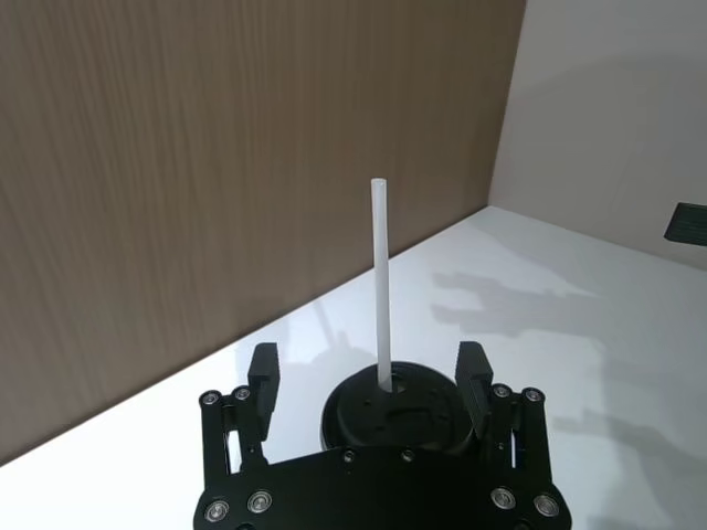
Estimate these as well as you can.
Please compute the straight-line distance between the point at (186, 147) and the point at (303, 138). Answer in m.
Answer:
About 0.118 m.
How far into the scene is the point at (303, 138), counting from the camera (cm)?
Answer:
Estimated at 40.6 cm.
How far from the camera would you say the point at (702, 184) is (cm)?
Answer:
Approximately 56.8 cm.
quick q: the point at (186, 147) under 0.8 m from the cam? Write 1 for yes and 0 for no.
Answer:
1
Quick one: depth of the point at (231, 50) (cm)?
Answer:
Around 31.7 cm.
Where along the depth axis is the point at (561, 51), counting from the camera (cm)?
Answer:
Approximately 60.9 cm.
